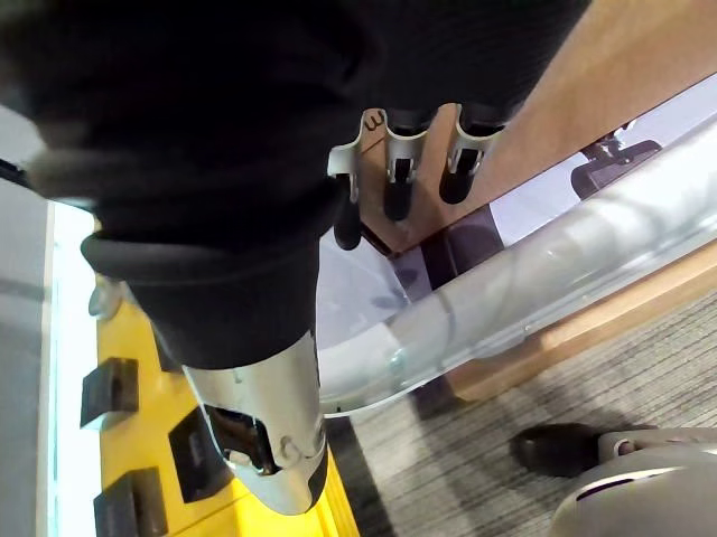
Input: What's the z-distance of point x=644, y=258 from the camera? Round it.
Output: 12cm
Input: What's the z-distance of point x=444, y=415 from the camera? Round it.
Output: 60cm
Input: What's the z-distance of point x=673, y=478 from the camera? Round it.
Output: 18cm
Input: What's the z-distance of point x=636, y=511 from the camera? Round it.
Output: 17cm
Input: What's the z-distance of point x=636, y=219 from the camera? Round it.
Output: 11cm
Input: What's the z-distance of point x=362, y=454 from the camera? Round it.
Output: 64cm
